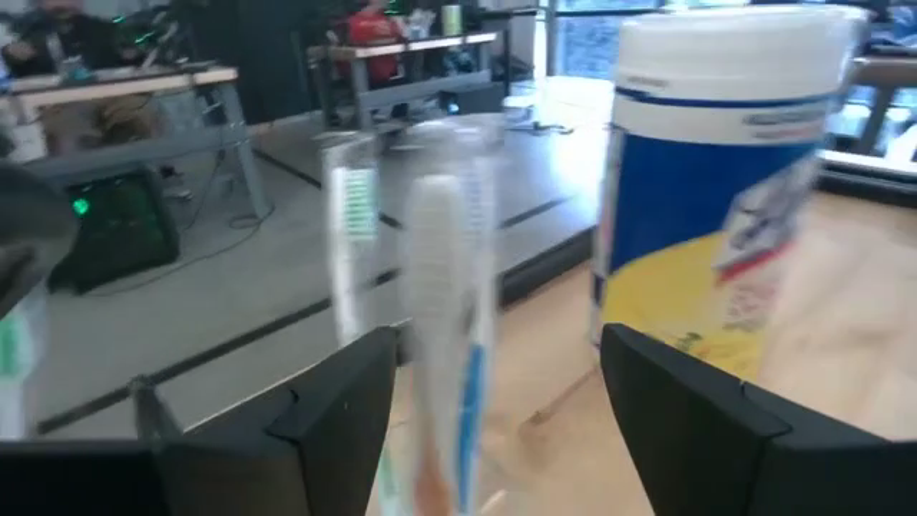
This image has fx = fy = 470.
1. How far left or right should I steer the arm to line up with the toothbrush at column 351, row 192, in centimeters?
5.3 cm left
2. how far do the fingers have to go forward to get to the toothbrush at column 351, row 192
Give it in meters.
0.083 m
